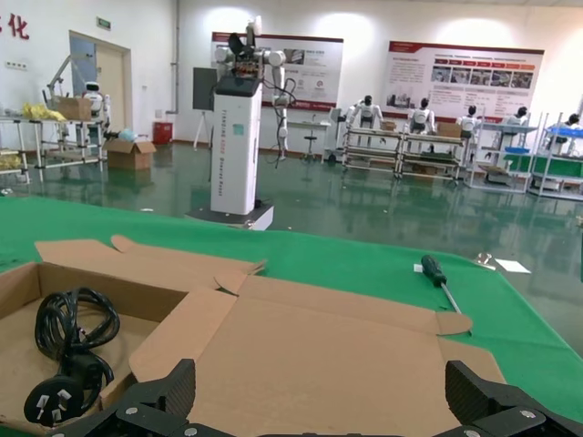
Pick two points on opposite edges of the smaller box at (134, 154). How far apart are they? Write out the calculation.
Physical size ≈ 59.7 cm
Edges: (108, 153), (151, 155)
Size in pixels = √((151 − 108)² + (155 − 153)²) = 43 px
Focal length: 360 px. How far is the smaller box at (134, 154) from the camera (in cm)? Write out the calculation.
Distance = focal length × physical size ÷ size in pixels = 360 × 59.7 ÷ 43 = 499.8 cm
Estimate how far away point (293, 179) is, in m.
5.220
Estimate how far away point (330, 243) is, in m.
0.780
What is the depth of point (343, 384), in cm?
31.0
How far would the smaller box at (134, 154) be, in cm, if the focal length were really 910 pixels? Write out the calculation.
Distance = focal length × physical size ÷ size in pixels = 910 × 59.7 ÷ 43 = 1263.4 cm
